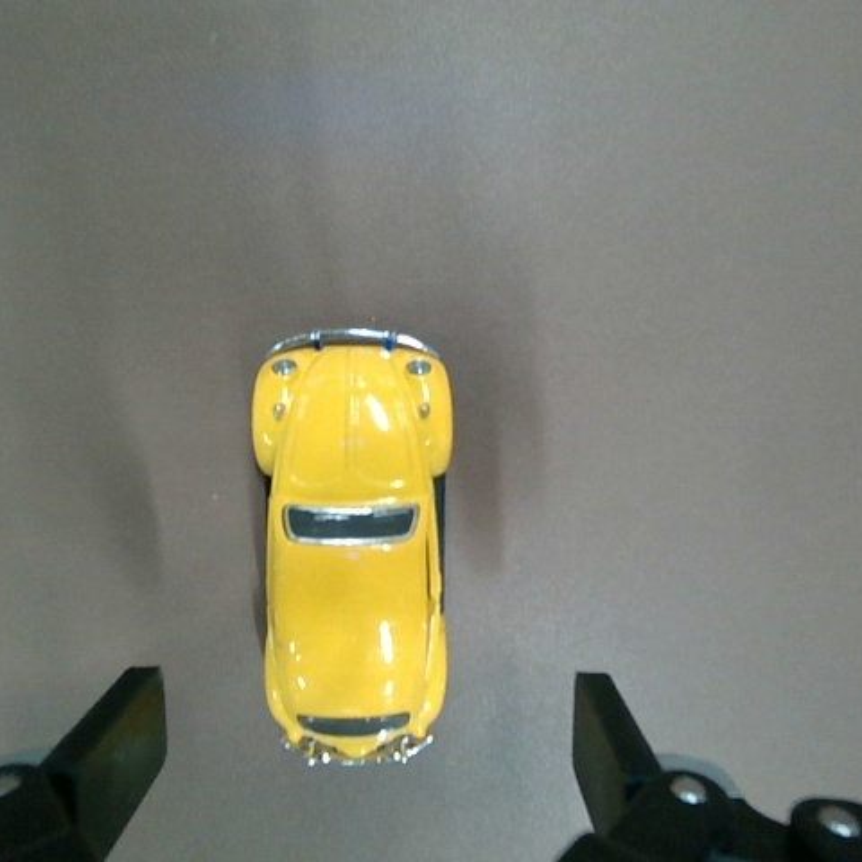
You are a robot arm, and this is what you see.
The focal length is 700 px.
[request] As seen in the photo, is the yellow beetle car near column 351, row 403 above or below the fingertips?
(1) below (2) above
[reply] (2) above
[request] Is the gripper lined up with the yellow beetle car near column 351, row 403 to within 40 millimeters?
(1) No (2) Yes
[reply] (1) No
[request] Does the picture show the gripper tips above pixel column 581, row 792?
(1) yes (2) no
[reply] (1) yes
